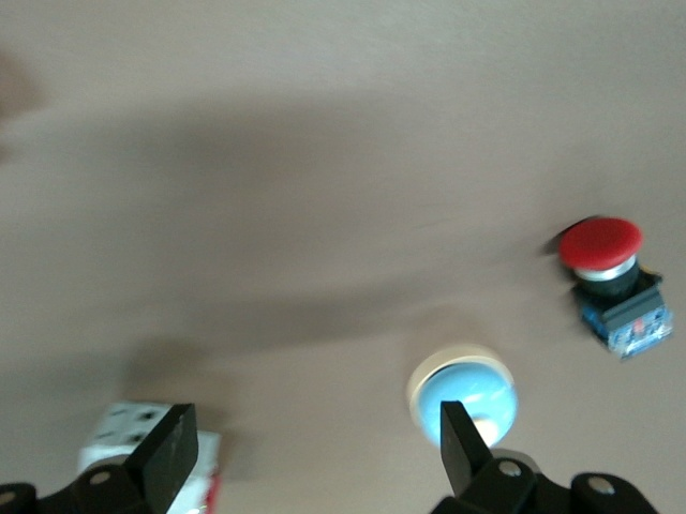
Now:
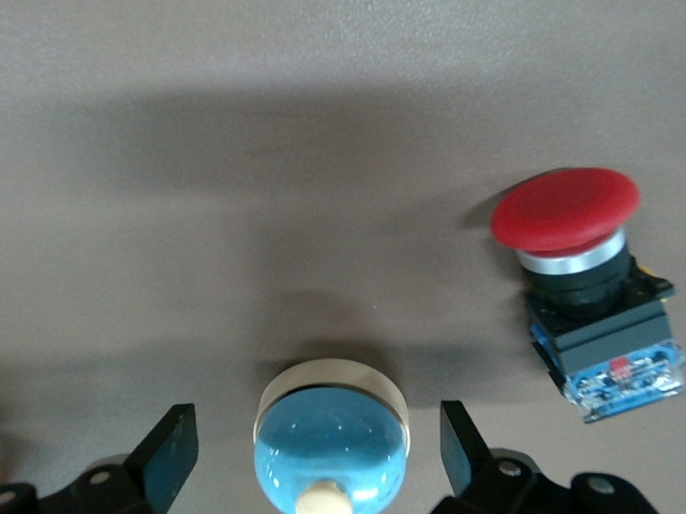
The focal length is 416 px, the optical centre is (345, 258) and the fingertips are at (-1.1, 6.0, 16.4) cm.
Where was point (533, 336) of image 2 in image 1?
[581, 314]
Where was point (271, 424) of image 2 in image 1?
[430, 390]
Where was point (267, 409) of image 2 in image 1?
[422, 383]
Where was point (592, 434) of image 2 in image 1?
[625, 368]
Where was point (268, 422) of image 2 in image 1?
[427, 389]
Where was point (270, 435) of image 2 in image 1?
[430, 396]
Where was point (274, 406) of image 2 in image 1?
[430, 379]
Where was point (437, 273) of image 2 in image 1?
[522, 284]
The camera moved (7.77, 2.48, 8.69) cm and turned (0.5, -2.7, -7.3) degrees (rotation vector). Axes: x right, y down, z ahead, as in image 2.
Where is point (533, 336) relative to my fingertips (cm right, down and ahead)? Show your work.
Same point in image 1: (581, 314)
Lens distortion: small
With the camera's turn undone = (581, 314) rotated by (-0.5, 2.7, 7.3) degrees = (598, 351)
Parallax in x = 598 − 533 = 65 px
Pixels from centre = 598 − 345 = 253 px
Depth = (focal length × move right − pixels from centre × move ahead) / parallax = (416 × 7.77 − 253 × 8.69) / 65 = (3232.32 − 2198.57) / 65 = 1033.75 / 65 = 15.9 cm
Right of the camera = (x − centre x) × depth / focal length = (533 − 345) × 15.9 / 416 = 7.2 cm
Down from the camera = (y − centre y) × depth / focal length = (336 − 258) × 15.9 / 416 = 3.0 cm
From the fingertips = (right, down, depth) − fingertips = (7.2, 3.0, 15.9) − (-1.1, 6.0, 16.4) = (8.3, -3.0, -0.5) cm
If I closed now, would that point be between the fingertips? no
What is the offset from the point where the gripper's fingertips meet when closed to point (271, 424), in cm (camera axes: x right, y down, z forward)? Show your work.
Same point in image 1: (430, 390)
Lens distortion: small
With the camera's turn undone = (430, 390) rotated by (-0.5, 2.7, 7.3) degrees = (433, 406)
Parallax in x = 433 − 271 = 162 px
Pixels from centre = 433 − 345 = 88 px
Depth = (focal length × move right − pixels from centre × move ahead) / parallax = (416 × 7.77 − 88 × 8.69) / 162 = (3232.32 − 764.72) / 162 = 2467.6 / 162 = 15.2 cm
Right of the camera = (x − centre x) × depth / focal length = (271 − 345) × 15.2 / 416 = -2.7 cm
Down from the camera = (y − centre y) × depth / focal length = (424 − 258) × 15.2 / 416 = 6.1 cm
From the fingertips = (right, down, depth) − fingertips = (-2.7, 6.1, 15.2) − (-1.1, 6.0, 16.4) = (-1.6, 0.1, -1.2) cm
If I closed now, would that point be between the fingertips? yes
